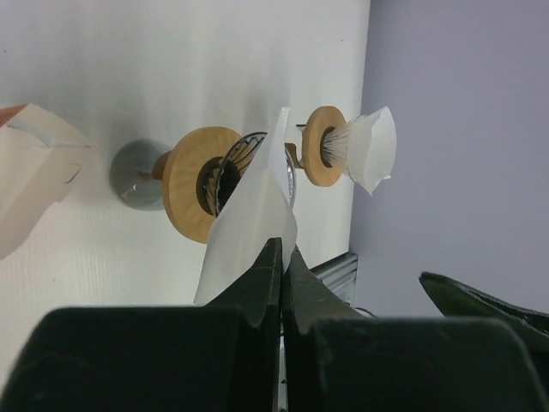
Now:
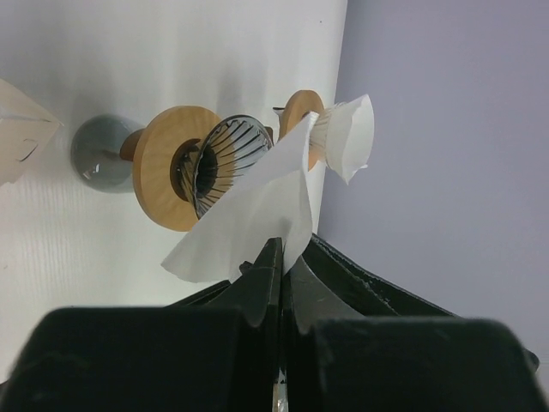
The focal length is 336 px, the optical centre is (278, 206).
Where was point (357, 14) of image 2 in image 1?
[379, 28]
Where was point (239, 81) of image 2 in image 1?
[263, 101]
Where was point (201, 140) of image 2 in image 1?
[223, 157]
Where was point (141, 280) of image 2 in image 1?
[175, 293]
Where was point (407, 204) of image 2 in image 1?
[439, 215]
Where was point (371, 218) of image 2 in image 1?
[403, 230]
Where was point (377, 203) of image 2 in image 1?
[408, 215]
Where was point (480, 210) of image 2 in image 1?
[519, 218]
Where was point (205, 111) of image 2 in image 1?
[227, 130]
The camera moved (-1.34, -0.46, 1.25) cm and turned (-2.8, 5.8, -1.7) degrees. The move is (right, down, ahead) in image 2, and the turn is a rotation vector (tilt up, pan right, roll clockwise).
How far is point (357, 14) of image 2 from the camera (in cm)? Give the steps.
Match in image 1: (379, 28)
Lens distortion: small
Without the rotation = (379, 28) rotated by (2.8, -5.8, 1.7) degrees = (351, 14)
Shift in x = 351 - 357 = -6 px, too small to triangulate
Estimated depth: about 86.9 cm
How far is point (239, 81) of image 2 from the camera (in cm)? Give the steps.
Match in image 1: (263, 101)
Lens distortion: small
Without the rotation = (263, 101) rotated by (2.8, -5.8, 1.7) degrees = (232, 81)
Shift in x = 232 - 239 = -7 px, too small to triangulate
Estimated depth: about 55.5 cm
